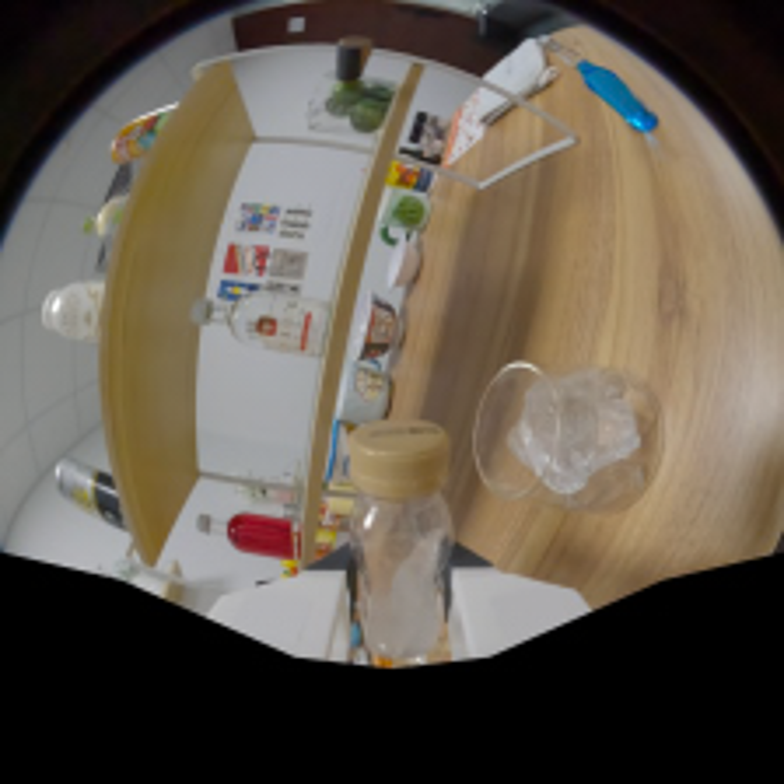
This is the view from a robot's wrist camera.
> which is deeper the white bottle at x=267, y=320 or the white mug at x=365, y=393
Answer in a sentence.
The white mug is deeper.
